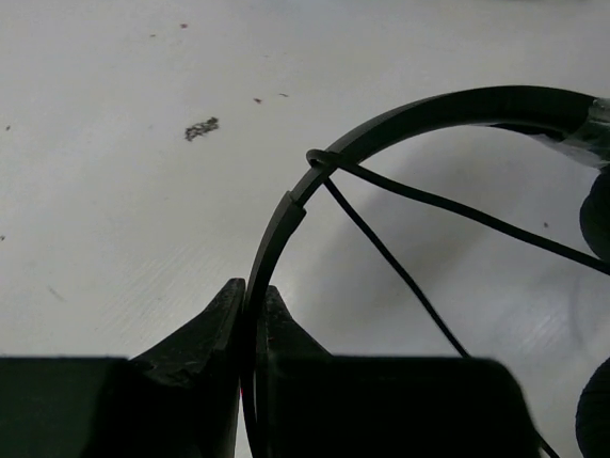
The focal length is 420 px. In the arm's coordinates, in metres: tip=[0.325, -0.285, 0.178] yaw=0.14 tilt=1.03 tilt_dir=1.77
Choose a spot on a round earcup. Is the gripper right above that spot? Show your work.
Round earcup: at (594, 212)
Where the gripper would land: (284, 301)
Offset right in the image ~ 0.104 m
Offset up in the image ~ 0.023 m
Image right, in the arm's axes = (cos(yaw), sin(yaw)) = (cos(0.14), sin(0.14)) = (0.990, 0.140)
Image up, in the arm's axes = (-sin(yaw), cos(yaw)) = (-0.140, 0.990)
Move = offset right * image right + offset up * image up = 0.104 * (0.990, 0.140) + 0.023 * (-0.140, 0.990) = (0.100, 0.037) m
New position = tip + move = (0.325, -0.285) + (0.100, 0.037) = (0.425, -0.248) m
Distance to move = sqrt(0.100**2 + 0.037**2) = 0.107 m
Lined up (within 0.02 m)? 0.107 >= 0.02, so no
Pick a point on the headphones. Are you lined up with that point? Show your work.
Headphones: at (568, 120)
Where the gripper would land: (284, 301)
Offset right in the image ~ 0.083 m
Offset up in the image ~ 0.039 m
Image right, in the arm's axes = (cos(yaw), sin(yaw)) = (cos(0.14), sin(0.14)) = (0.990, 0.140)
Image up, in the arm's axes = (-sin(yaw), cos(yaw)) = (-0.140, 0.990)
Move = offset right * image right + offset up * image up = 0.083 * (0.990, 0.140) + 0.039 * (-0.140, 0.990) = (0.077, 0.050) m
New position = tip + move = (0.325, -0.285) + (0.077, 0.050) = (0.402, -0.235) m
Distance to move = sqrt(0.077**2 + 0.050**2) = 0.092 m
Lined up (within 0.02 m)? 0.092 >= 0.02, so no
